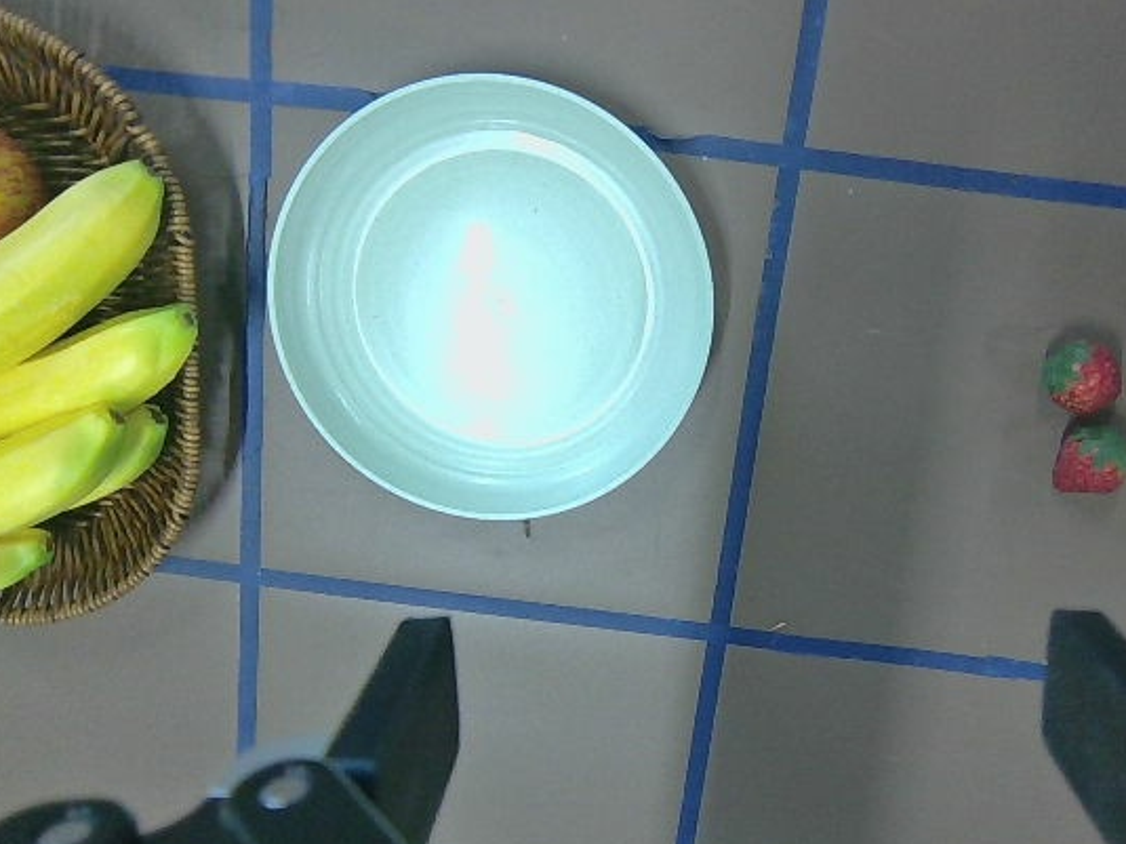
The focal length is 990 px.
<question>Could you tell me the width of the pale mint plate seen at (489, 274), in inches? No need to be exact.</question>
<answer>8 in</answer>
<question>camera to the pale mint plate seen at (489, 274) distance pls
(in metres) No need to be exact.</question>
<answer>0.45 m</answer>
